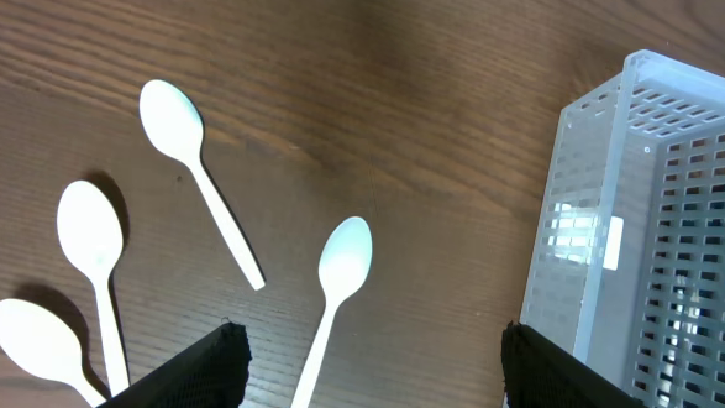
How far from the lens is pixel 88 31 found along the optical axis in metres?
0.289

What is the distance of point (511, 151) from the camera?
0.334 metres

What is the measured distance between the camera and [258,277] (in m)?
0.294

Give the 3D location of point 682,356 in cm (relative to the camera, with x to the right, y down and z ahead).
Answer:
(24.0, 11.4, 29.2)

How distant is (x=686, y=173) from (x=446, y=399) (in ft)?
0.887

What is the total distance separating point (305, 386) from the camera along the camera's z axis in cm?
29.5

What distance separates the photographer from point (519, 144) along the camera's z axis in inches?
13.22

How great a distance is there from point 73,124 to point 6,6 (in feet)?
0.303

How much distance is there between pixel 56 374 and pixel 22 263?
0.077m

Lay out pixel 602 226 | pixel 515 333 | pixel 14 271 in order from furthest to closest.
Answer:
pixel 14 271, pixel 602 226, pixel 515 333

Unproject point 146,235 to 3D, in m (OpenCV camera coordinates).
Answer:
(-0.153, 0.022, 0.286)

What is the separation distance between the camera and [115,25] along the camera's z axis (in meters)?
0.292

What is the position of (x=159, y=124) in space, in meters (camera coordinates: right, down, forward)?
(-0.145, -0.057, 0.289)

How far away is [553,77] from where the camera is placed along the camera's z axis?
346 mm

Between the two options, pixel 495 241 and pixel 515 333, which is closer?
pixel 515 333

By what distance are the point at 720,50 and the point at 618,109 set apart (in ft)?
0.748

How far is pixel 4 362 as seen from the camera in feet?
0.875

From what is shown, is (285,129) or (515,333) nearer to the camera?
(515,333)

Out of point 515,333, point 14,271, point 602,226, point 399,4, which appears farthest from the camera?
point 399,4

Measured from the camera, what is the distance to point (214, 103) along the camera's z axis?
0.982 ft

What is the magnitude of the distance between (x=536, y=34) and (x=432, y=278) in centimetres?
23.2

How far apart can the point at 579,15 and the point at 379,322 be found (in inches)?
12.67

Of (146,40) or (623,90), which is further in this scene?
(146,40)
